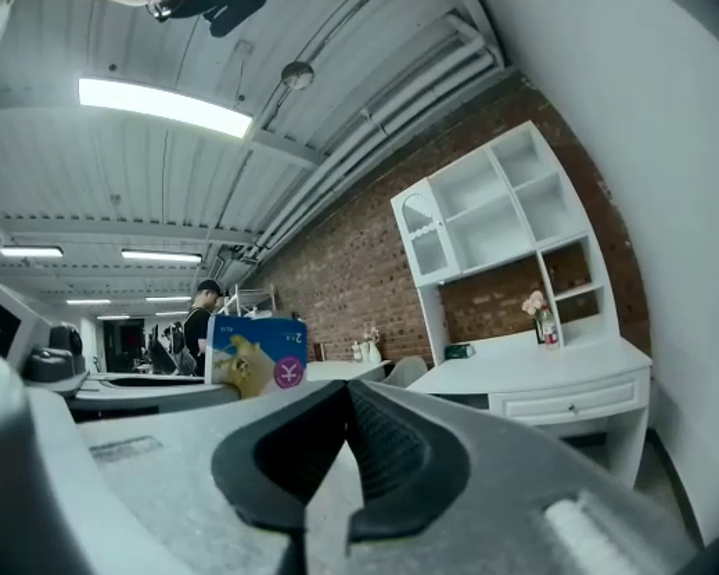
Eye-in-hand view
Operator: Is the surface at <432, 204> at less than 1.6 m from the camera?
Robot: Yes
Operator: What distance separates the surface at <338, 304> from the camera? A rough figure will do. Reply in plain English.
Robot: About 2.3 m.
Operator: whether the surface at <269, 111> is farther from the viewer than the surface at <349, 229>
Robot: No
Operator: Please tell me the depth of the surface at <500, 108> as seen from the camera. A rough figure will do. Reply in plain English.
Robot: Close to 1.1 m.
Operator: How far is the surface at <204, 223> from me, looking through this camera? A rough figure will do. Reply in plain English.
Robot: 2.6 m or so.
